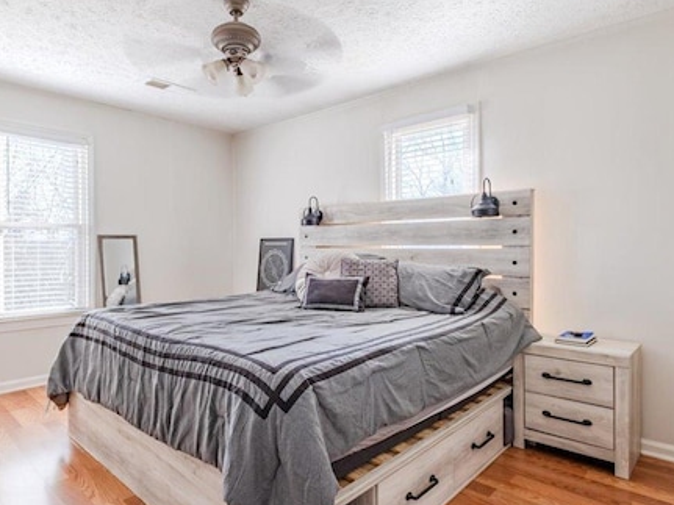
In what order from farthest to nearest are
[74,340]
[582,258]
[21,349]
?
1. [21,349]
2. [582,258]
3. [74,340]

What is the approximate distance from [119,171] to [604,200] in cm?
391

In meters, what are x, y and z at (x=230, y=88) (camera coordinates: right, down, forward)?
(-0.61, -0.93, 2.61)

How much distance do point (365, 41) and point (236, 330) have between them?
2.01m

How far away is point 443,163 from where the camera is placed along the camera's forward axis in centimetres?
369

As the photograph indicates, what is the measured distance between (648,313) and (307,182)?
115 inches

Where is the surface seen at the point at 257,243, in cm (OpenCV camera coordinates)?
(-91, -10, 515)

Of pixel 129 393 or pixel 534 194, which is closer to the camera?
pixel 129 393

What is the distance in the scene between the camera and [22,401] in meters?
3.35

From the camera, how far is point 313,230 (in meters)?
4.33

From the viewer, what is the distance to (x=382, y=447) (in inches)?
72.9

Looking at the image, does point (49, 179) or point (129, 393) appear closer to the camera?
point (129, 393)

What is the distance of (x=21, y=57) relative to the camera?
9.99ft

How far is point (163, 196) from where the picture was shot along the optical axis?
464 cm

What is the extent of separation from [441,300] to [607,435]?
109 centimetres

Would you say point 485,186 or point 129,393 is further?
point 485,186

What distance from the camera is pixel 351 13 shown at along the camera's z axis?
265 cm

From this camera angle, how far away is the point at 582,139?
3080mm

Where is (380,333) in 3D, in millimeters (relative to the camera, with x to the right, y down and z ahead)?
(199, 387, 2246)

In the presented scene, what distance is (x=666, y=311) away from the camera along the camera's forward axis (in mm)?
2810

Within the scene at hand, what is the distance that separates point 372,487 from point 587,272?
81.2 inches

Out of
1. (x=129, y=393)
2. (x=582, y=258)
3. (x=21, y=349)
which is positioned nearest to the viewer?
(x=129, y=393)

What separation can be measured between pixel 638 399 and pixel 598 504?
0.80 m
